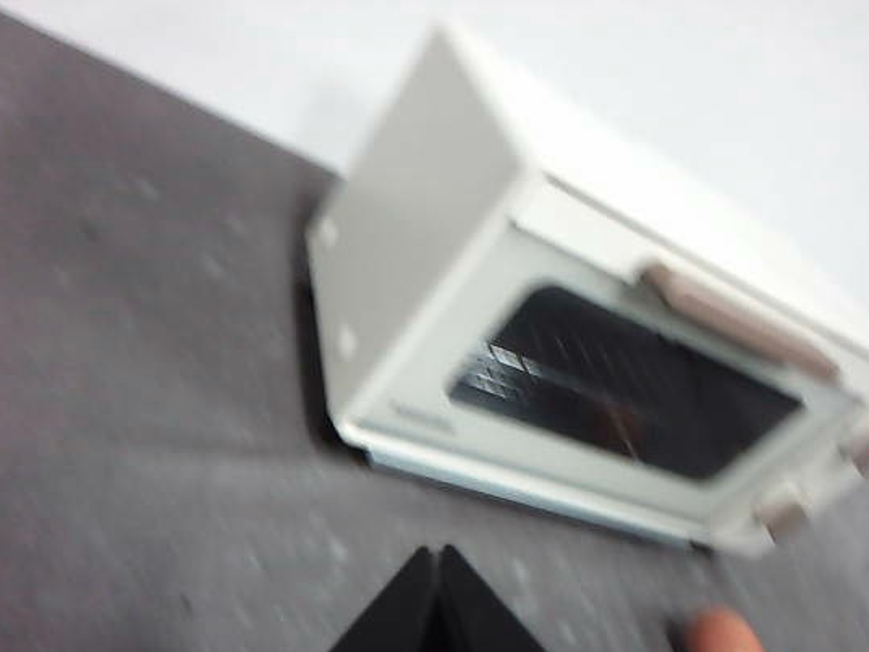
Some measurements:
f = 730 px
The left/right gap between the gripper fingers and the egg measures 17.2 cm to the right.
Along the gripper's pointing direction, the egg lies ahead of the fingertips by 25.7 cm.
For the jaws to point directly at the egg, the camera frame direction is down.
